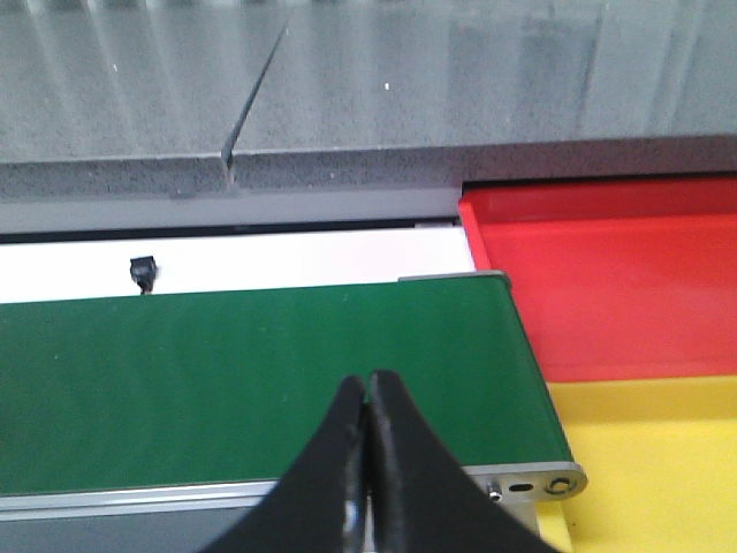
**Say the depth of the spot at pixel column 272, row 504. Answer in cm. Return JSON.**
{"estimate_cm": 7.0}

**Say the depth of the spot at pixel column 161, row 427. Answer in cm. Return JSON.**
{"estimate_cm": 30.7}

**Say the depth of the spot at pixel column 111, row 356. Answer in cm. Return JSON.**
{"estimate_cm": 35.1}

